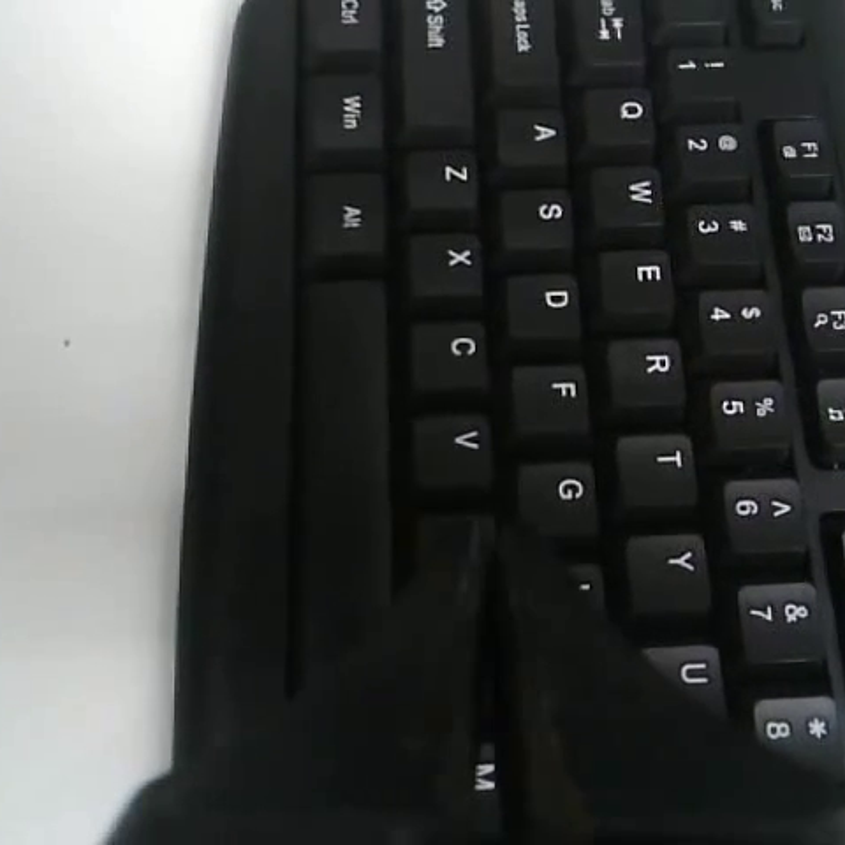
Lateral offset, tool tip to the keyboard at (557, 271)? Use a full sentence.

The TCP must translate sideways to align with the keyboard, by 0.015 m to the right.

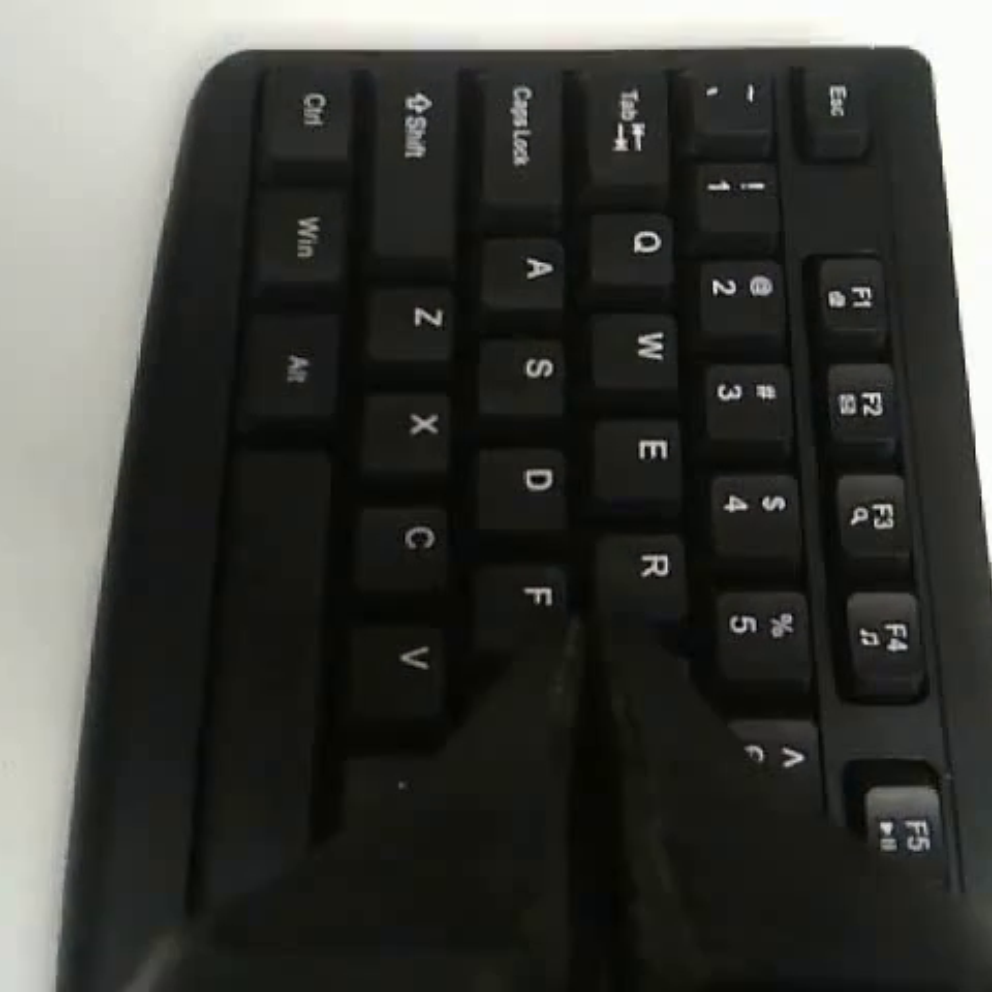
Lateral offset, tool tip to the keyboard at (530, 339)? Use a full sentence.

The TCP must translate sideways to align with the keyboard, by 0.009 m to the left.

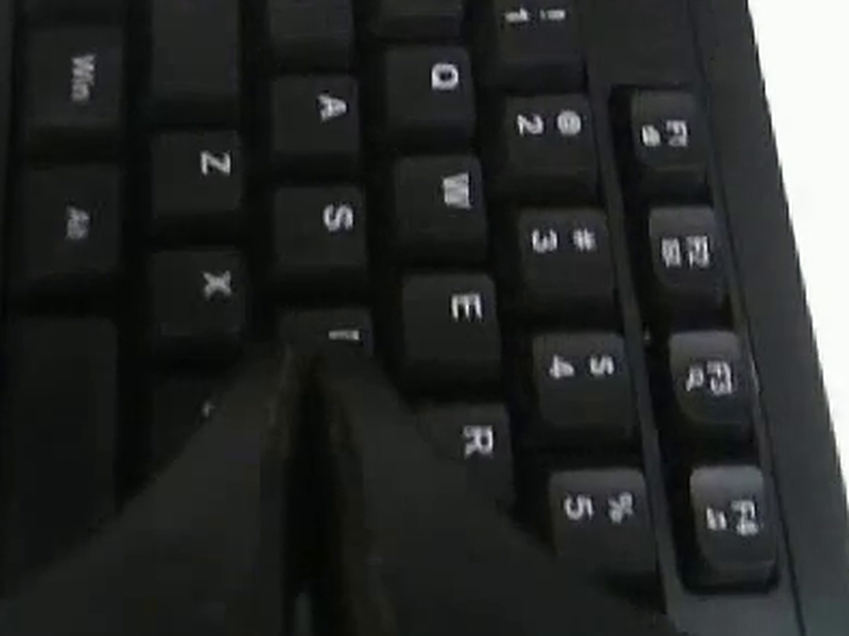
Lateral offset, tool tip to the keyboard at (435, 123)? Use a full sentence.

The TCP must translate sideways to align with the keyboard, by 0.022 m to the right.

